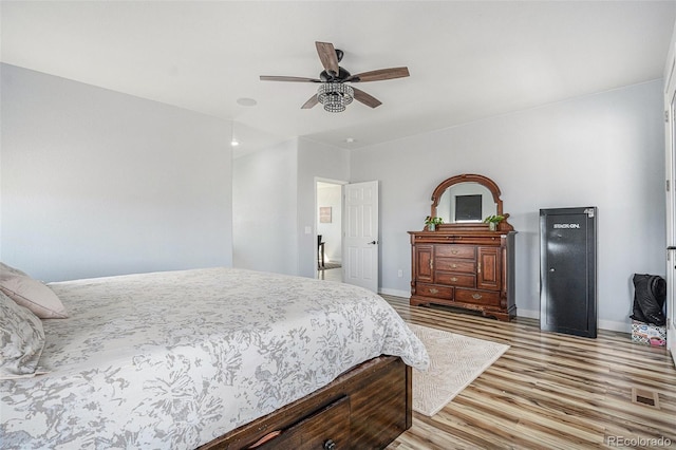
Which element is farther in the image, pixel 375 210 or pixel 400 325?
pixel 375 210

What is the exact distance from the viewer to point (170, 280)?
2.27 metres

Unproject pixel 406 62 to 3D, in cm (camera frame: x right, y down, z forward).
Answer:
(60, -143, 288)

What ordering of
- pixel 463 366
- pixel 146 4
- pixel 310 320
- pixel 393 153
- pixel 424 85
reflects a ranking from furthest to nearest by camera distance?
pixel 393 153 > pixel 424 85 > pixel 463 366 > pixel 146 4 > pixel 310 320

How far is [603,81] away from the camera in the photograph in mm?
3336

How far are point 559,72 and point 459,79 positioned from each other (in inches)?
35.9

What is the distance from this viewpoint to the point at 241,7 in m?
2.19

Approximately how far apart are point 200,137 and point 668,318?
17.3 feet

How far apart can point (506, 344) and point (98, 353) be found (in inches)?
128

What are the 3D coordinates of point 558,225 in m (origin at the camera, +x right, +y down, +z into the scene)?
(2.35, 0.01, 3.47)

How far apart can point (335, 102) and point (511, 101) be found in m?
2.31

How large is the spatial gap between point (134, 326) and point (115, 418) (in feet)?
1.23

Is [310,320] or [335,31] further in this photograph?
[335,31]

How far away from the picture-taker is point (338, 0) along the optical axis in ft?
6.92

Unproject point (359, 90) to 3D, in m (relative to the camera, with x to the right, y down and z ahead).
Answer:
(0.21, -1.31, 3.17)

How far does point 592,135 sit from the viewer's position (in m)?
3.67

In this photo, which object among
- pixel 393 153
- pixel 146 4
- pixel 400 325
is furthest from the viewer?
pixel 393 153

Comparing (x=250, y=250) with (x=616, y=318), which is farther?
(x=250, y=250)

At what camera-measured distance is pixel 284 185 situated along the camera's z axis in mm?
5516

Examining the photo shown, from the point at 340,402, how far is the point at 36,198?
341cm

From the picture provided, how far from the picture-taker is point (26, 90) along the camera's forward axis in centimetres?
301

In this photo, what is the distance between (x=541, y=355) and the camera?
9.33ft

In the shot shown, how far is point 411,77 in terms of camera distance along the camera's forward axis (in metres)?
3.16
